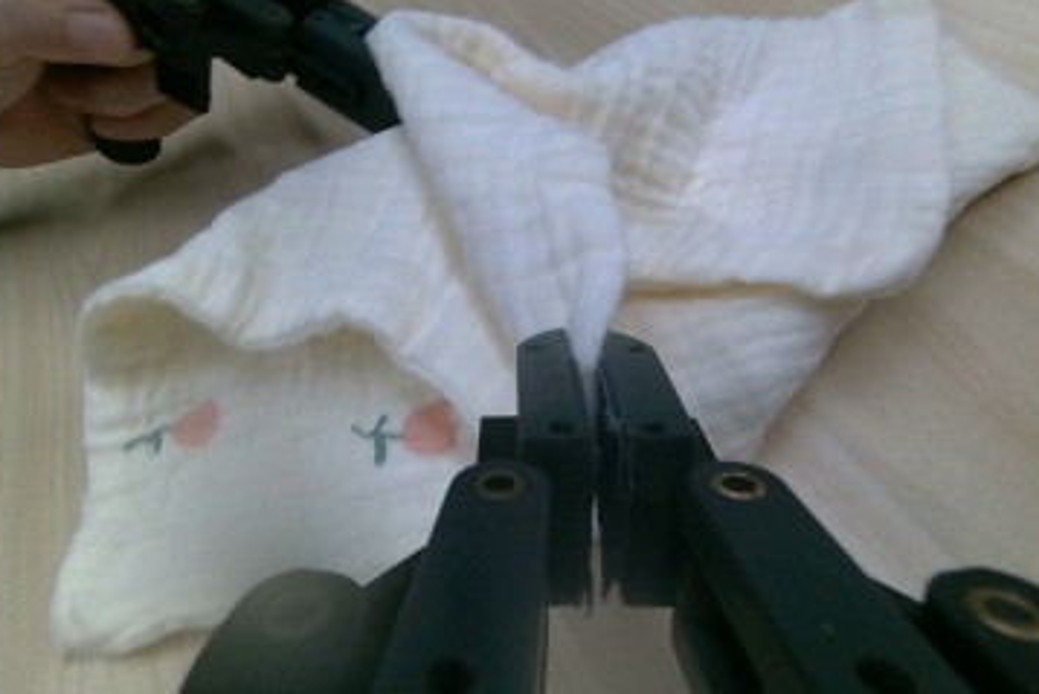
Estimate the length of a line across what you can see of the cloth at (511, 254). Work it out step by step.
Real span ~ 25.7 cm
Edge pixels: (86, 390), (1021, 92)
Apparent span = sqrt((1021 - 86)**2 + (390 - 92)**2) = 981 px
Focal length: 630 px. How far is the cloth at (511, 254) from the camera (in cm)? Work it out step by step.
Depth = focal length * real span / apparent span = 630 * 25.7 / 981 = 16.5 cm
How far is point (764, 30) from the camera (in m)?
0.185
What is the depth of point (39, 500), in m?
0.184
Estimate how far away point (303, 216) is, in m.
0.170
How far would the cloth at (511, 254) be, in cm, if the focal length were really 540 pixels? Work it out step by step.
Depth = focal length * real span / apparent span = 540 * 25.7 / 981 = 14.1 cm
